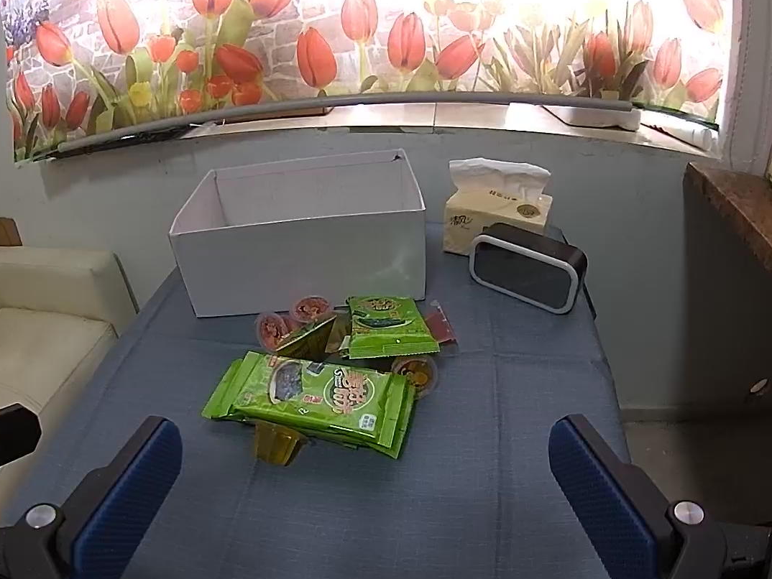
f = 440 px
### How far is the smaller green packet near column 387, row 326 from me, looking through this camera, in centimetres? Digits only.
41.7

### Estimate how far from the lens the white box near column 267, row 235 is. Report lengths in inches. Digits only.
18.3

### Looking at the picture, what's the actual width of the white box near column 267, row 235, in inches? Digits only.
11.1

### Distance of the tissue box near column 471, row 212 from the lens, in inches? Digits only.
21.7

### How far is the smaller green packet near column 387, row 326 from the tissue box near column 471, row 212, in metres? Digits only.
0.223

